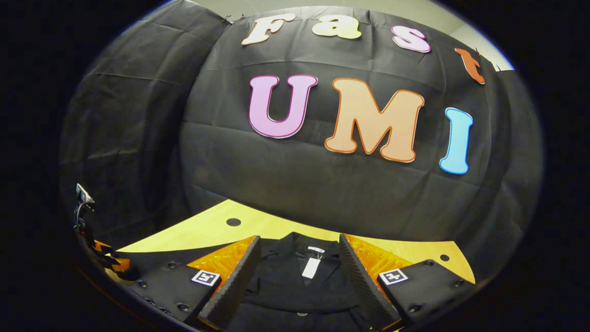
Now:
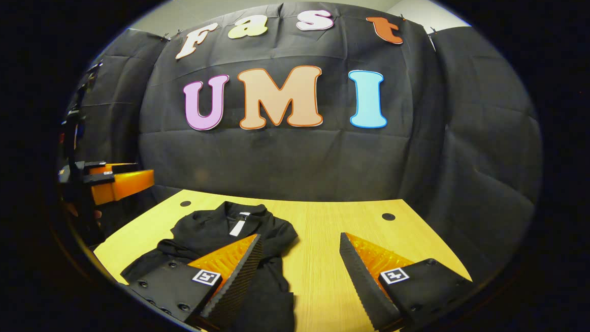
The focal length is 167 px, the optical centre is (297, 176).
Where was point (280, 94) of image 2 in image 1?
[379, 118]
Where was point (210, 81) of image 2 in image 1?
[291, 79]
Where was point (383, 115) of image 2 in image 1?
[466, 162]
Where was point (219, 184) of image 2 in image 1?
[276, 203]
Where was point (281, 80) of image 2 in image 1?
[382, 101]
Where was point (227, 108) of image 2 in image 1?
[309, 118]
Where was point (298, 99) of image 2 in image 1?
[397, 129]
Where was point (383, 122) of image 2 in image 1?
[465, 168]
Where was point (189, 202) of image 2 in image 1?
[238, 221]
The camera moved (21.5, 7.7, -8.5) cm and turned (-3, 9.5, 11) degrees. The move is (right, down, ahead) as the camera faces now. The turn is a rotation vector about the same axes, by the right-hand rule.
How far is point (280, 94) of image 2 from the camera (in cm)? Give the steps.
Same point in image 1: (379, 118)
Lens distortion: too large to triangulate
Depth by eye ≈ 60.5 cm
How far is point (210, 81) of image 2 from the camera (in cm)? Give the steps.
Same point in image 1: (291, 79)
Lens distortion: too large to triangulate
Depth by eye ≈ 59.7 cm
